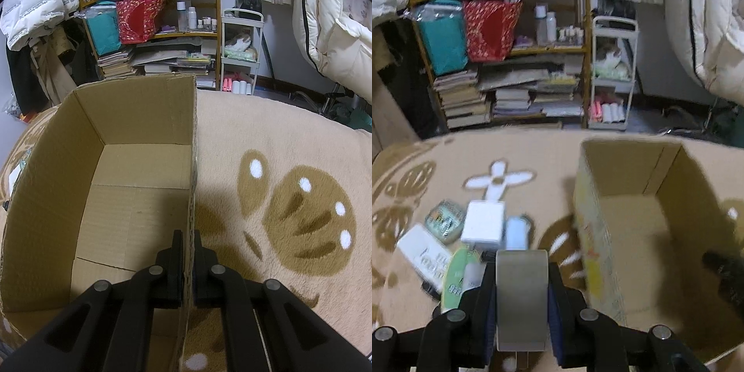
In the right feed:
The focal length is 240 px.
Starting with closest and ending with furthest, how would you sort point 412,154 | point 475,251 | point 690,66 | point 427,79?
point 475,251 → point 412,154 → point 690,66 → point 427,79

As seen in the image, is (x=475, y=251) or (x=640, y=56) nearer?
(x=475, y=251)

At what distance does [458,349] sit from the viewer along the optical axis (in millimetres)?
58

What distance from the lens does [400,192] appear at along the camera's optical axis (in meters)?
0.383

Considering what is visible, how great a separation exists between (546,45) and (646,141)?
0.845 meters

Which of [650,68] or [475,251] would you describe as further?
[650,68]

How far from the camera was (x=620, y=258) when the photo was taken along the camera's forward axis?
0.296 m

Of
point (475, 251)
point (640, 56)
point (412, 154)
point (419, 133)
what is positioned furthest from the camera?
point (640, 56)

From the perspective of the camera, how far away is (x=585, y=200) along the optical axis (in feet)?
0.826

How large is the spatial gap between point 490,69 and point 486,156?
734 millimetres

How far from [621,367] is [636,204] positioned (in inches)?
12.46

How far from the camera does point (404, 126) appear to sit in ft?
2.923

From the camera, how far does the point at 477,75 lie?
89.9 centimetres

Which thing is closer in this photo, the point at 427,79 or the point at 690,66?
the point at 690,66

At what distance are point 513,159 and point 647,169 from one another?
0.756ft

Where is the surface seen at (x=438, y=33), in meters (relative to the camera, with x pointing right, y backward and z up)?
(-0.412, -0.681, 0.587)

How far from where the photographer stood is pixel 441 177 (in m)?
0.392

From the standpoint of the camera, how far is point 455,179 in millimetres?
388

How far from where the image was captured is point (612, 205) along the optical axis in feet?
1.138

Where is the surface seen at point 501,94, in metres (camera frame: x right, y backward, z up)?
(-0.241, -1.010, 0.419)

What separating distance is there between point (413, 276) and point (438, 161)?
0.782ft

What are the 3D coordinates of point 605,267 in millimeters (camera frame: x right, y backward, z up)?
(41, -192, -68)

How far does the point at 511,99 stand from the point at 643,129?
70.8cm
